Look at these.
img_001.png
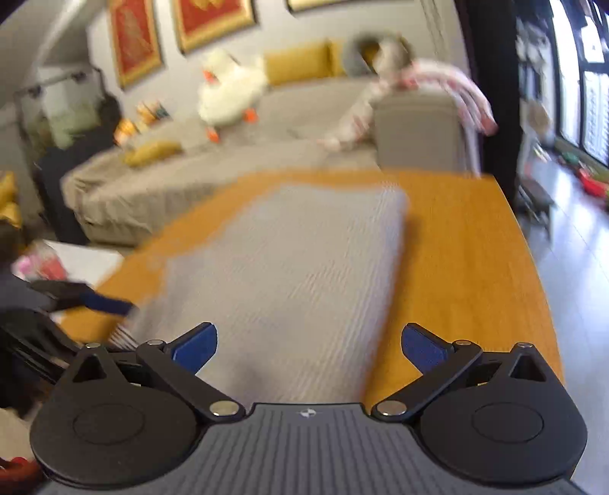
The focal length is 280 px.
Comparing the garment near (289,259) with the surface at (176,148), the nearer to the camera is the garment near (289,259).
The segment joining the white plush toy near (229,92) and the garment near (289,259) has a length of 1.6 m.
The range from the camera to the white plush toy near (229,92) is 1.4 m.
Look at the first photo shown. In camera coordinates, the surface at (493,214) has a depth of 0.3 m.
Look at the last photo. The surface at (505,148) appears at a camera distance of 1.0 m.
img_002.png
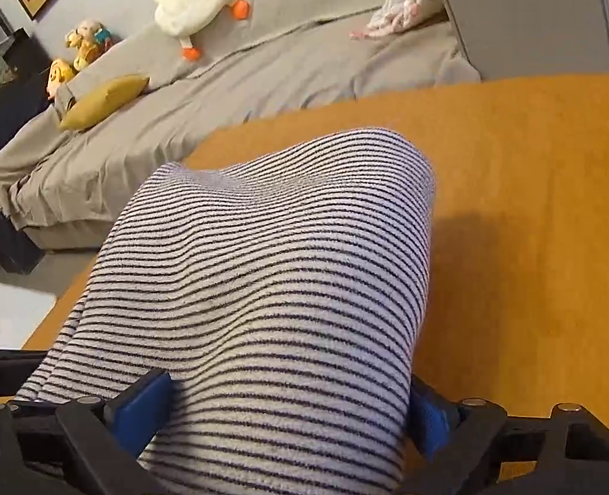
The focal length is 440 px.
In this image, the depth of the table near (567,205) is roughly 0.2 m.
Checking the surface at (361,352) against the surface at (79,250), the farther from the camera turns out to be the surface at (79,250).
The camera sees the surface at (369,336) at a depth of 0.1 m.
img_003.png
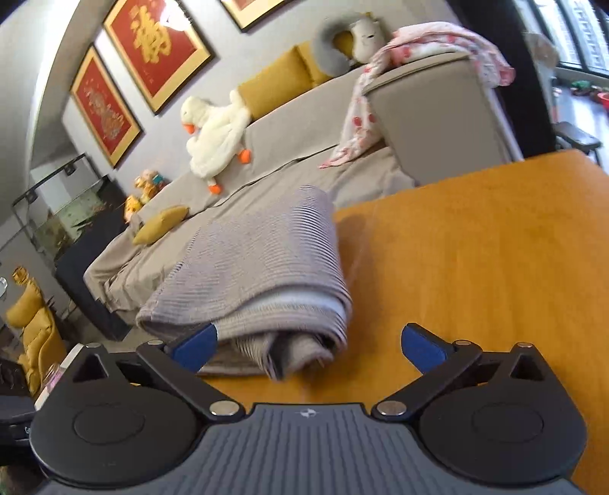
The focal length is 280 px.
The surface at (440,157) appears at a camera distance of 0.5 m.
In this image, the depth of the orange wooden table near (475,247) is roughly 0.2 m.
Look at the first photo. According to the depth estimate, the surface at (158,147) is 1.6 m from the camera.
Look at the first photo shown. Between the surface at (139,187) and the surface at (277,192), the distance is 1.3 m.
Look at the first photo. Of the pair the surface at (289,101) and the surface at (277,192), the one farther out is the surface at (289,101).
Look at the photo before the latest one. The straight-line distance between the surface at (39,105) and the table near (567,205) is 2.7 m.
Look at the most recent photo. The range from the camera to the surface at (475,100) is 0.4 m.
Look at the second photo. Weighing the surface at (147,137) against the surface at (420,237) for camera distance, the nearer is the surface at (420,237).
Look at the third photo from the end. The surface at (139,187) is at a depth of 1.3 m.
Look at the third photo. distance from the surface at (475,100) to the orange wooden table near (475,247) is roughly 0.4 m
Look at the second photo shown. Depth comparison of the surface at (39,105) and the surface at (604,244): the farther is the surface at (39,105).
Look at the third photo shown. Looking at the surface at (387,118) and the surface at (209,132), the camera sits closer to the surface at (387,118).
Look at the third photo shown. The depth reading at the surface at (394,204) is 0.3 m.
